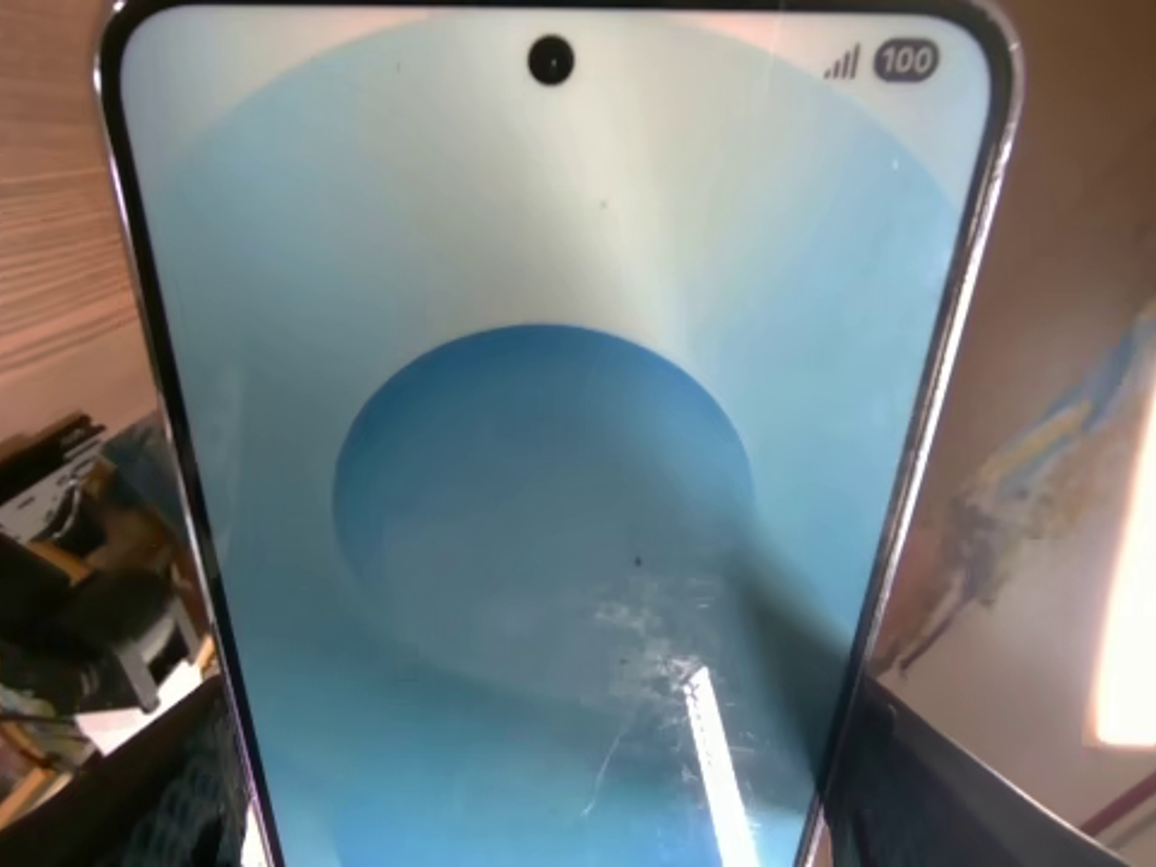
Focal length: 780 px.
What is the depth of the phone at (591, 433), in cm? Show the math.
Actual size ≈ 7.3 cm
Edge pixels: (172, 433), (926, 433)
Size in the image = 926 - 172 = 754 px
Distance from the camera = focal length * actual size / size in the image = 780 * 7.3 / 754 = 7.6 cm
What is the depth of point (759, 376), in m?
0.072
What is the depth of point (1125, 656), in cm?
197.7
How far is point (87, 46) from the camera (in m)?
0.356
